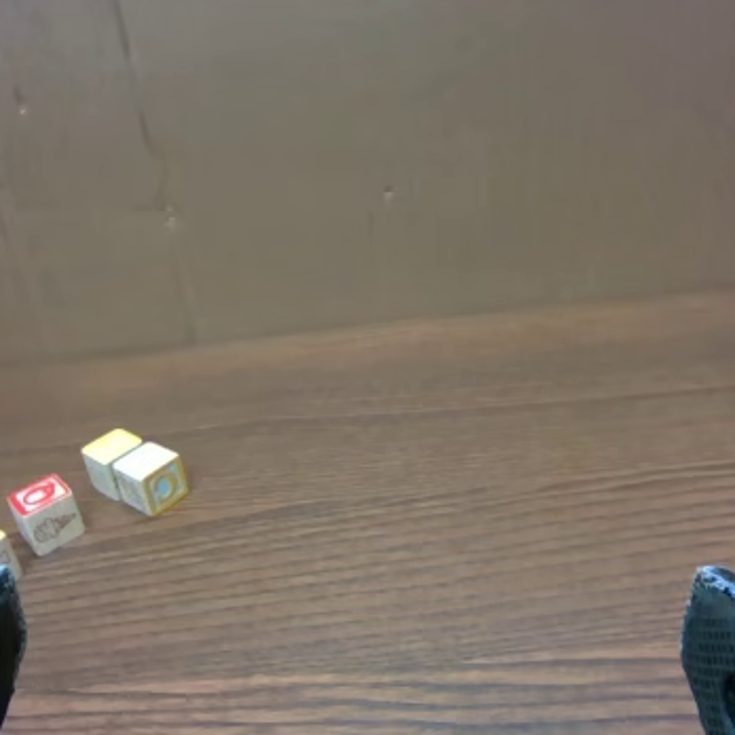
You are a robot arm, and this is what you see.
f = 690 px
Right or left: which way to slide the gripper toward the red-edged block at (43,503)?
left
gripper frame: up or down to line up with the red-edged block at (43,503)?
down
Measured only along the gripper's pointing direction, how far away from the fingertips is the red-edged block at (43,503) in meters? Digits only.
0.247
